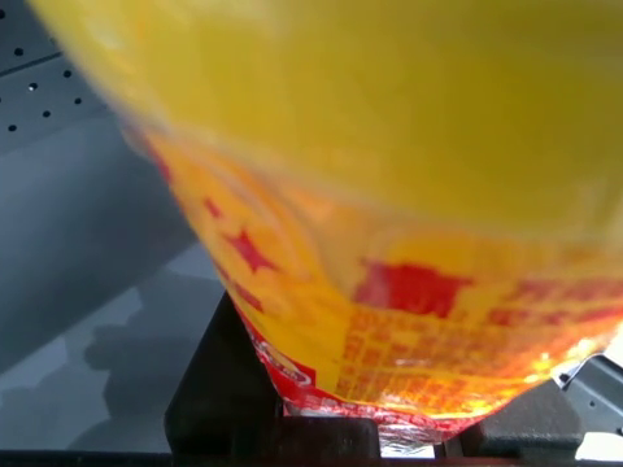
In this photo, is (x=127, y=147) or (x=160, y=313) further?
(x=127, y=147)

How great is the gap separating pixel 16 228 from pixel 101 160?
0.247 feet

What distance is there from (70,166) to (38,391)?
15.8 centimetres

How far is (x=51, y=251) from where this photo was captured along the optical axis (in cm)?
26.4

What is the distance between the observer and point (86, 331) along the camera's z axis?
24.1 centimetres

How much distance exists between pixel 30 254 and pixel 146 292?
0.075 meters

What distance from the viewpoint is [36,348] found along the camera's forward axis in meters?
0.231

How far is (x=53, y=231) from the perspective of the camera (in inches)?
10.69

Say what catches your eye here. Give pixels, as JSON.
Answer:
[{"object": "tilted can", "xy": [419, 195]}]

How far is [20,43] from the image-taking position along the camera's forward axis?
0.897 feet

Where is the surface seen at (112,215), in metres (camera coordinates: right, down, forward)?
(-0.135, -0.012, 0.287)

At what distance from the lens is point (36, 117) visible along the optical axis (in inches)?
11.99

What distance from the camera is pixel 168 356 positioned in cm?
24.3

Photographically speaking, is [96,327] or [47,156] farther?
[47,156]

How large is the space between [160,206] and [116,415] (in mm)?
138

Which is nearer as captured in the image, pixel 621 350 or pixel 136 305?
pixel 136 305

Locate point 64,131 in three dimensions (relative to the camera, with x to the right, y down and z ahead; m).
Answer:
(-0.187, -0.077, 0.321)

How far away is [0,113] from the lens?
11.22 inches
